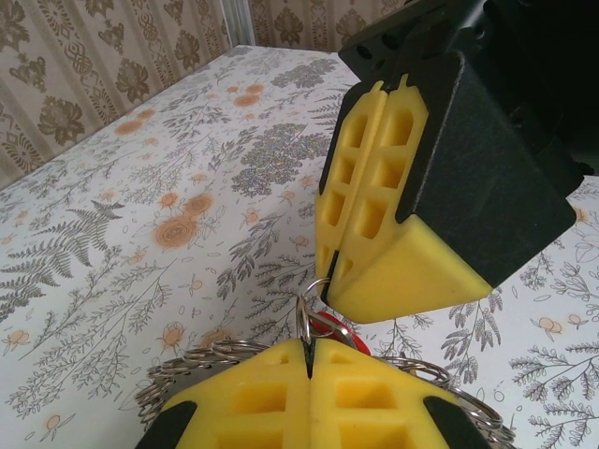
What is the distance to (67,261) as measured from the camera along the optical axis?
0.353 meters

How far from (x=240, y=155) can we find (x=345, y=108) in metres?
0.349

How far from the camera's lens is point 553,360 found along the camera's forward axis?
237 millimetres

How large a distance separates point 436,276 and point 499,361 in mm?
198

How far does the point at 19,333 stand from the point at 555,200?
37.6cm

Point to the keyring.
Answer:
(304, 323)

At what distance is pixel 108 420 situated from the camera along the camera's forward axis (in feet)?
0.789

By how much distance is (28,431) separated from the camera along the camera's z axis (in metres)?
0.241

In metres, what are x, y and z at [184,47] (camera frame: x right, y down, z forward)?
(-0.226, -0.342, 0.695)

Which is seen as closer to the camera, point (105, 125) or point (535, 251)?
point (535, 251)

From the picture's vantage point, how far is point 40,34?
1.589ft

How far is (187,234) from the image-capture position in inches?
14.25

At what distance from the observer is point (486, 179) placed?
0.083 metres

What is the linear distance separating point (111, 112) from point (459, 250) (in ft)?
2.144

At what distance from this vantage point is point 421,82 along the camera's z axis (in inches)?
3.39

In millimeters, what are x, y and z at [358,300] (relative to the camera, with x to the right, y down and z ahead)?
(15, 21, 99)

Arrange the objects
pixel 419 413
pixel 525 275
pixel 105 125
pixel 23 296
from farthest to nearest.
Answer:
pixel 105 125
pixel 23 296
pixel 525 275
pixel 419 413

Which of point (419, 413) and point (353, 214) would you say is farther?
point (353, 214)
